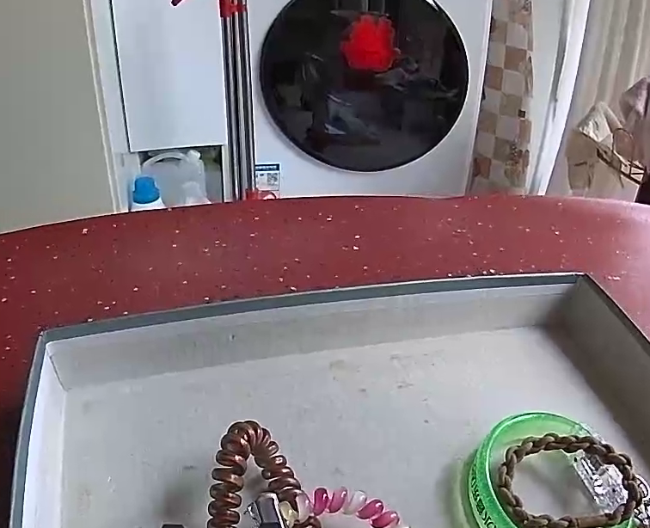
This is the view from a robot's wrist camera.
Prompt: distance from camera to pixel x=441, y=89?
Response: 1.24 meters, roughly.

Prompt: How far back from the lens is pixel x=534, y=125?
Response: Maybe 1.44 meters.

Prompt: From where this photo was taken, how far away is pixel x=430, y=145?
Response: Its depth is about 1.32 meters.

Prompt: Determine whether pixel x=354, y=272 is positioned farther from the camera than pixel x=484, y=478. Reply YES or NO.
Response: YES

Prompt: Between pixel x=223, y=261 and pixel x=484, y=478, how far is it?
Response: About 0.21 meters, straight-line.

Prompt: Please estimate how far pixel x=546, y=163 lies from pixel x=430, y=145.
Response: The distance is about 0.43 meters.

Prompt: Find the distance between pixel x=546, y=163 and the camera.
Response: Roughly 1.48 meters from the viewpoint.

Prompt: How far apart are pixel x=354, y=272 and pixel x=441, y=89 in real space, point to point?
Response: roughly 1.06 meters

